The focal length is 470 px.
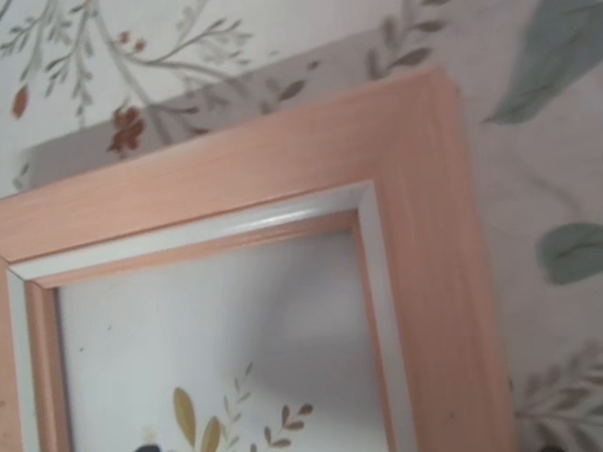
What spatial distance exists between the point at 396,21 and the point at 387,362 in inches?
2.88

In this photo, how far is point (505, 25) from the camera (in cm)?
9.7

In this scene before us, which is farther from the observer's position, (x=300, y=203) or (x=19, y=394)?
(x=19, y=394)

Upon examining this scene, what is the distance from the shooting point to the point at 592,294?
0.090m

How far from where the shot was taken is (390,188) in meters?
0.102

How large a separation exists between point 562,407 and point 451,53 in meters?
0.074

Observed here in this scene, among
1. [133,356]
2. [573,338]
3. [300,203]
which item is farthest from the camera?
[133,356]

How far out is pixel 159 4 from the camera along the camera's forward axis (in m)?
0.139

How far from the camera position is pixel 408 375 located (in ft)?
0.332

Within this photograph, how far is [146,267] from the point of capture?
0.140 m

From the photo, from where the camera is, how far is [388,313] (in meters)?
0.104

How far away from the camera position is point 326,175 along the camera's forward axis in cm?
10.9

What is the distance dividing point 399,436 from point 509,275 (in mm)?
41

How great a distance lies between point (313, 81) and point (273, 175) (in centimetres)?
2.5

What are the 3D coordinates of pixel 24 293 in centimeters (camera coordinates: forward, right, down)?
(15.1, -8.2, 1.9)

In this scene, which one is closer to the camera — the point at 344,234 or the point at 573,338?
the point at 573,338

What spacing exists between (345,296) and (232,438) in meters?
0.049

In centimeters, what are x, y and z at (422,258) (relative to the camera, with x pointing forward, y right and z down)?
(9.8, 2.6, 0.6)

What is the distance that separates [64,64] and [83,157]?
0.029 meters

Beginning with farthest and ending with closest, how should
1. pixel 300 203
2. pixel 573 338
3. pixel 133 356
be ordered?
pixel 133 356 > pixel 300 203 > pixel 573 338

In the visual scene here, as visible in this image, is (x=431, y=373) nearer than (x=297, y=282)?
Yes

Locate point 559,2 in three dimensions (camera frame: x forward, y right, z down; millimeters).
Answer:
(92, 54, -43)

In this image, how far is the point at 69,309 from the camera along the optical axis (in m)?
0.155
